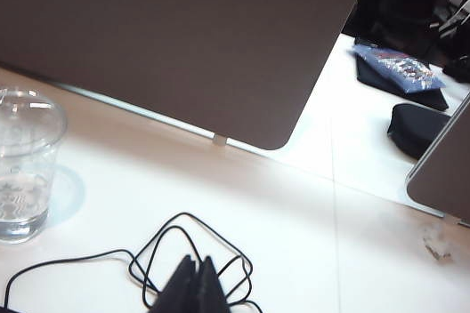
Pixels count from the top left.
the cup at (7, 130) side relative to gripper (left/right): Left
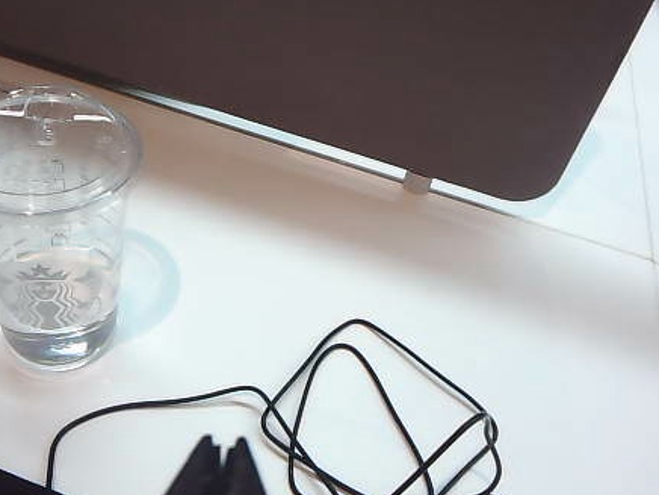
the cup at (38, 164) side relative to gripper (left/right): Left
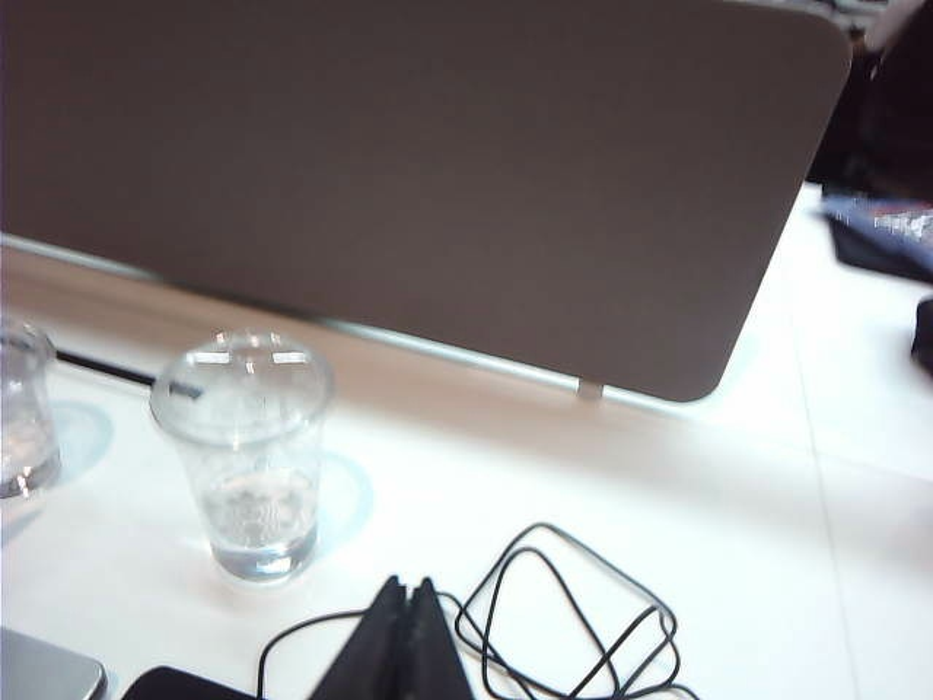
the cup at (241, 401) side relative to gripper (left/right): Left
